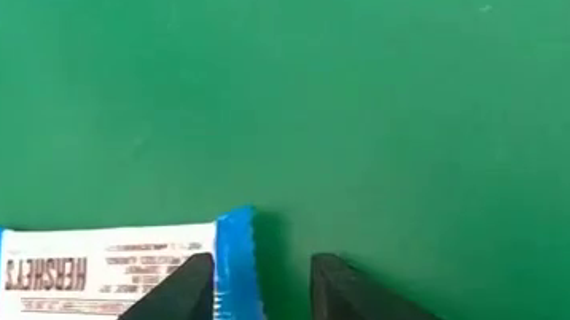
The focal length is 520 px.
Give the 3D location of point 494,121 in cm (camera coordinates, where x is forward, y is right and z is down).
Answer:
(10.5, 3.9, -0.7)

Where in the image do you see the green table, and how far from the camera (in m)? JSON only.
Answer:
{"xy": [460, 83], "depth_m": 0.109}

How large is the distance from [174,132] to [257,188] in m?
0.029

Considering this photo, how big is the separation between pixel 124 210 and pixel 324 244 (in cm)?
5.4

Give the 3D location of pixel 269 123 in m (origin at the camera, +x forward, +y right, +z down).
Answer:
(0.122, -0.004, -0.008)

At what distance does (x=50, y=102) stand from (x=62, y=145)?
1.6 centimetres

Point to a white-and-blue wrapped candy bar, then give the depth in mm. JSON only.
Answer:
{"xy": [102, 284], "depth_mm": 122}

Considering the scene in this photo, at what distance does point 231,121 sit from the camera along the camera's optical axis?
0.126 m

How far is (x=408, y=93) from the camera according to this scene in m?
0.112

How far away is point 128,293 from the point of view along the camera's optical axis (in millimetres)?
119

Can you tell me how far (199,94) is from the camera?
0.131 metres

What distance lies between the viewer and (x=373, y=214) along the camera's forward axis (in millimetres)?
109

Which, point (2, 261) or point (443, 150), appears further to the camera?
point (2, 261)

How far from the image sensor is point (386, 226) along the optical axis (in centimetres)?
10.7

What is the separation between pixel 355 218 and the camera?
0.110m

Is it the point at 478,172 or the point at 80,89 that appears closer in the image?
the point at 478,172

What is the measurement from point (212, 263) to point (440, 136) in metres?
0.052

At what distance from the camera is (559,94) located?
4.02 inches

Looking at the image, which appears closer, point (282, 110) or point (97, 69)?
point (282, 110)
